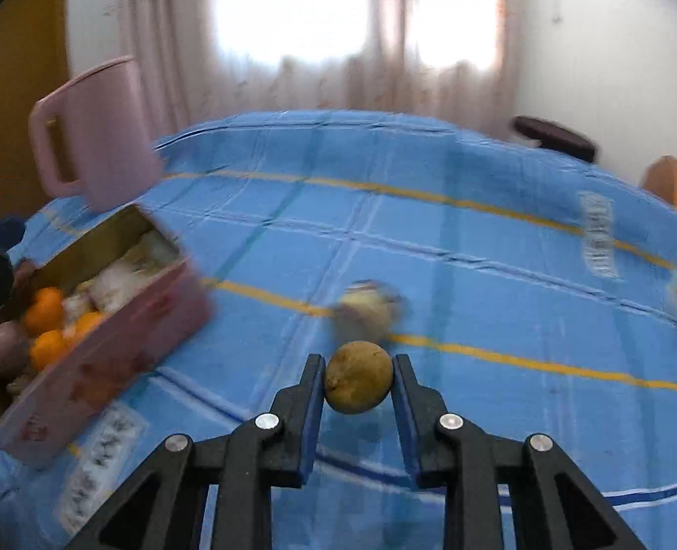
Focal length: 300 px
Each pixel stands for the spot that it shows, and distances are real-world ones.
Determine the distance from point (580, 154) to point (538, 491). No need to be exact. Answer: 1.98 m.
Tell me the distance from the viewpoint to point (422, 221). No need to be exact. Answer: 0.25 m.
does point (538, 491) exceed 0.08 m in distance from the camera
(yes/no) Answer: No.
